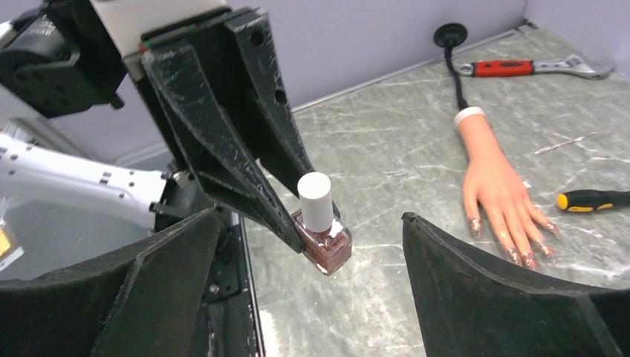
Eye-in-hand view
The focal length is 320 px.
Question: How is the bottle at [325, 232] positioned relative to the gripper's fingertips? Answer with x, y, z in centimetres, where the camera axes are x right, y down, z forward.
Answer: [0.8, 1.1, 2.3]

